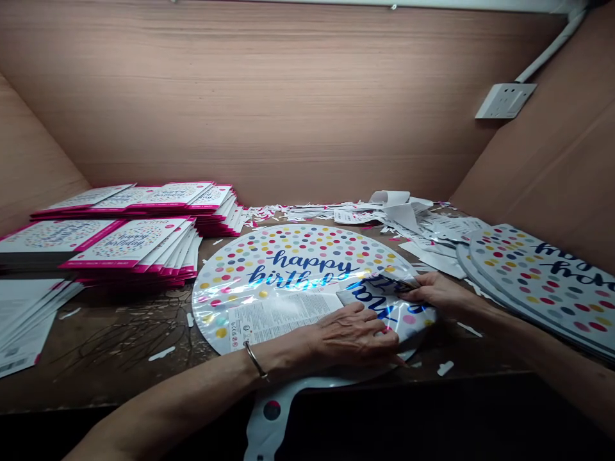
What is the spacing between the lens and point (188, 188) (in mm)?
510

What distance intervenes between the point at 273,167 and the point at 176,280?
0.470m

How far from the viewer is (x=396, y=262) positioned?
463mm

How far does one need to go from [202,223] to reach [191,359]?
345mm

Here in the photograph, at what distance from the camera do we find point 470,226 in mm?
625

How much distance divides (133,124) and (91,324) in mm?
599

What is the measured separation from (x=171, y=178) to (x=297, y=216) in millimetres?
424

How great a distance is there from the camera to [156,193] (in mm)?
486

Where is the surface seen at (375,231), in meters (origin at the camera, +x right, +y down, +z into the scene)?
(0.190, 0.004, 0.585)

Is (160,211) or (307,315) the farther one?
(160,211)

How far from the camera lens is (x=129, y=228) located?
398 millimetres

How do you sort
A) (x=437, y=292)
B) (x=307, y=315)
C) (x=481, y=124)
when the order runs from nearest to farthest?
1. (x=437, y=292)
2. (x=307, y=315)
3. (x=481, y=124)

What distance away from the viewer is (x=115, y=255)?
32.2cm

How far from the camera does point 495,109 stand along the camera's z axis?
53.6 centimetres

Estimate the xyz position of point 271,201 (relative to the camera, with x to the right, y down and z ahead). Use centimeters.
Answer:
(-12.5, -13.4, 68.5)

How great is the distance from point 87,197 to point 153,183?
0.559 feet

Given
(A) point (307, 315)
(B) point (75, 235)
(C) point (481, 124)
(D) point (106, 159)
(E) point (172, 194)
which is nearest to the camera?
(A) point (307, 315)

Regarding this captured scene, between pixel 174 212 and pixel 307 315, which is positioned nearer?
pixel 307 315

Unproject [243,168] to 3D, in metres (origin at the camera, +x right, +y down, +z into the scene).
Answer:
(-0.195, -0.250, 0.594)

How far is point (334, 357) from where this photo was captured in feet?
0.817

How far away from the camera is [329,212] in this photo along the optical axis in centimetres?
65.1

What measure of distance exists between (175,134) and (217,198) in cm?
26.5

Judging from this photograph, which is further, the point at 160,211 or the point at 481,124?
the point at 481,124
